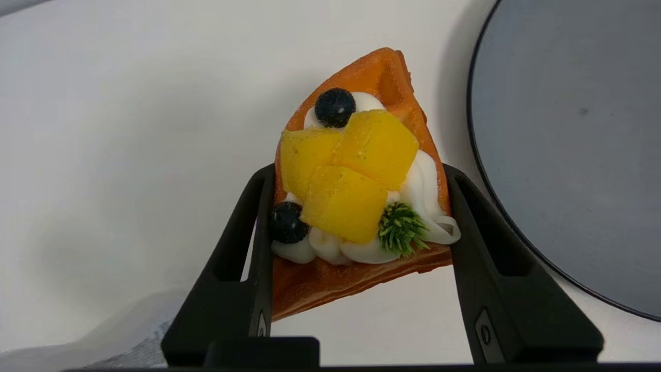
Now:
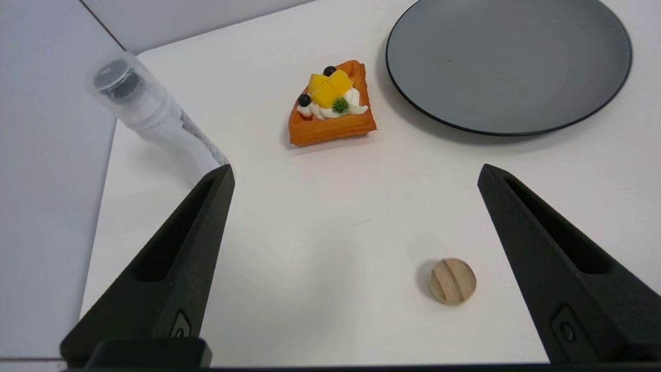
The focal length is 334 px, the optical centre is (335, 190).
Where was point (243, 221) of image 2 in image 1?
out of view
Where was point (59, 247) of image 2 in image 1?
out of view
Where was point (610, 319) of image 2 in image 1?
on the gripper
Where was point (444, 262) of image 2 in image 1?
out of view
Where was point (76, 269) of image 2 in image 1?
out of view
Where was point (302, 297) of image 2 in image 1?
out of view
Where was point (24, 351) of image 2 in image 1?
out of view
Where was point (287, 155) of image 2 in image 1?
hidden
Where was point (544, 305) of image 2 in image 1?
on the gripper
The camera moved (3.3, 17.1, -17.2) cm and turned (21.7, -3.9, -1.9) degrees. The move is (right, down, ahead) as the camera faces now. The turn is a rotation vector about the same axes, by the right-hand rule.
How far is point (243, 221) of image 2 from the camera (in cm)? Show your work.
Match in image 1: out of view, so can't triangulate
Depth by eye ≈ 32.0 cm
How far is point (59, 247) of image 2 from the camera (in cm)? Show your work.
Match in image 1: out of view, so can't triangulate
Depth by eye ≈ 30.5 cm
